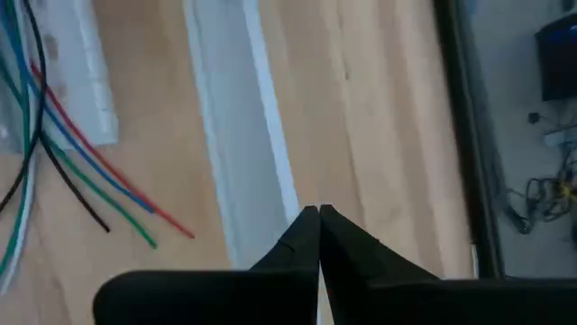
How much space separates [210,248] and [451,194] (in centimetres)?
25.7

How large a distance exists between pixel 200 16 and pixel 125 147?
100mm

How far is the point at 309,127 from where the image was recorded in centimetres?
23.7

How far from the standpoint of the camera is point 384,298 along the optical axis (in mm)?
51

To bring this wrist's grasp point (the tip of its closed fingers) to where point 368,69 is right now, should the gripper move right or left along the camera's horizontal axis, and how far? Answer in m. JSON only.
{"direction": "right", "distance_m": 0.061}

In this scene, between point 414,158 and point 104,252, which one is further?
point 414,158

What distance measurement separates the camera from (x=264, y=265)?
61 mm

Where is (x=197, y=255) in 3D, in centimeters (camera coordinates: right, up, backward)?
(-6.1, -6.2, -19.5)

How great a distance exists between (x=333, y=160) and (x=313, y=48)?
0.308 feet

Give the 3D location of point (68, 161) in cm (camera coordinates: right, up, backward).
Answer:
(-12.6, 0.1, -16.5)

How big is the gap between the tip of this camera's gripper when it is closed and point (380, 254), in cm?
4.2

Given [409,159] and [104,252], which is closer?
[104,252]

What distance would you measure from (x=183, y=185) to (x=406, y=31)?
0.838 feet

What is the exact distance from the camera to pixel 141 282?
35 millimetres

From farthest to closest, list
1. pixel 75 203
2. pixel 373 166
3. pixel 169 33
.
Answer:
pixel 373 166, pixel 169 33, pixel 75 203

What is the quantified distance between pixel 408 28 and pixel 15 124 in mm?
320

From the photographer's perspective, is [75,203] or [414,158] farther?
[414,158]

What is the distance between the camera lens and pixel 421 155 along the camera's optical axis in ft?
0.965

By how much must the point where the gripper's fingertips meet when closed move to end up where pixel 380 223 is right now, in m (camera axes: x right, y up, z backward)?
(0.073, -0.036, -0.159)

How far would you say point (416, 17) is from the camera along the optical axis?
29.6 centimetres

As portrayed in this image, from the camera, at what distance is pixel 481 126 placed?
1.046 ft

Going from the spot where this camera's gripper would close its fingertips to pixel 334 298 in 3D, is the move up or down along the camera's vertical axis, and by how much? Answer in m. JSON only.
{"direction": "down", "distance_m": 0.020}

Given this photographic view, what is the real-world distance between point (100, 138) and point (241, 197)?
0.094m

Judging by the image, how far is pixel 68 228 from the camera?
0.164m

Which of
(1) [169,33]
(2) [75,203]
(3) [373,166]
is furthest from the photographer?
(3) [373,166]

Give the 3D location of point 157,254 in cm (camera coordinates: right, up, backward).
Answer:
(-8.4, -5.7, -18.4)

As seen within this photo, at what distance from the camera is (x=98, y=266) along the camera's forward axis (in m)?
0.170
